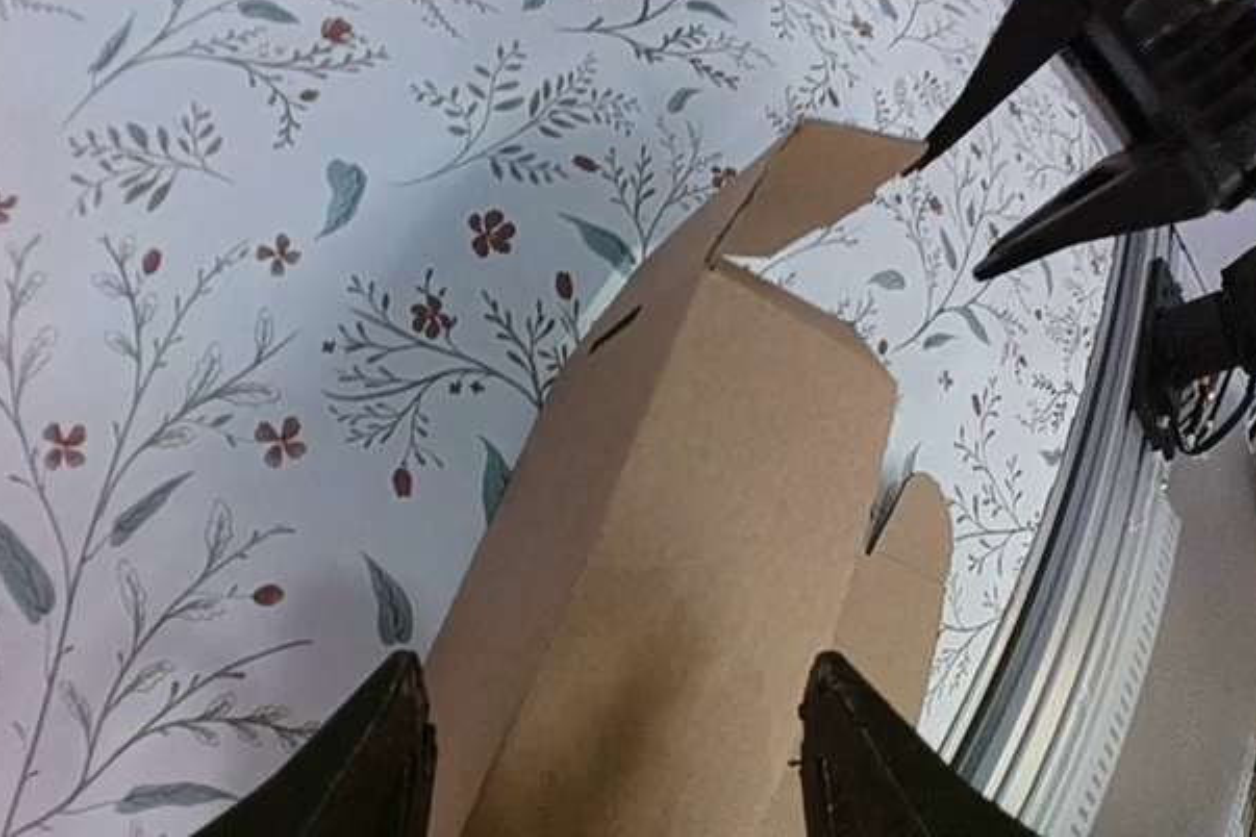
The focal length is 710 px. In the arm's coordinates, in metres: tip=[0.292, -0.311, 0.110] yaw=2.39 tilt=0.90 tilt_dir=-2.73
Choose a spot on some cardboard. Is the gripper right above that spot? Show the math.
Cardboard: pixel (659, 581)
Where the gripper would land: (580, 683)
Gap right in the image ~ 0.013 m
Gap up in the image ~ 0.017 m
Image right, in the arm's axes = (cos(yaw), sin(yaw)) = (cos(2.39), sin(2.39)) = (-0.731, 0.683)
Image up, in the arm's axes = (-sin(yaw), cos(yaw)) = (-0.683, -0.731)
Move = gap right * image right + gap up * image up = 0.013 * (-0.731, 0.683) + 0.017 * (-0.683, -0.731) = (-0.021, -0.004) m
Goal = tip + move = (0.292, -0.311) + (-0.021, -0.004) = (0.271, -0.315) m
Distance to move = sqrt((-0.021)**2 + (-0.004)**2) = 0.021 m
Lined up (within 0.02 m)? 0.021 >= 0.02, so no
